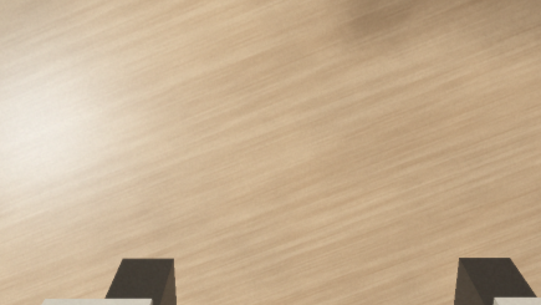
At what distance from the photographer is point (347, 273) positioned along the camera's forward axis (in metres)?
0.32

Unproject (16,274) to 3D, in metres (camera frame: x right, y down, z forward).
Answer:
(-0.126, 0.061, 0.320)

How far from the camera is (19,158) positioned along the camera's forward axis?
299mm

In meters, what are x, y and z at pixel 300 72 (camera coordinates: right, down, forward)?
(0.013, -0.036, 0.287)

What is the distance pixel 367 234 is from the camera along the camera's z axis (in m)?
0.32

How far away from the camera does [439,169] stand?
30.4 cm

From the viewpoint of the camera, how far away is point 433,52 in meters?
0.28

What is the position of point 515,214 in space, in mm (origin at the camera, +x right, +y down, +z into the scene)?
(120, 31, 312)

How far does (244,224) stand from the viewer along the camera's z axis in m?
0.31

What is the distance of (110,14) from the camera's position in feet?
0.91

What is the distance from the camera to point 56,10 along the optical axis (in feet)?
0.91

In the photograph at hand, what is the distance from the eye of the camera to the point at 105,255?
317mm
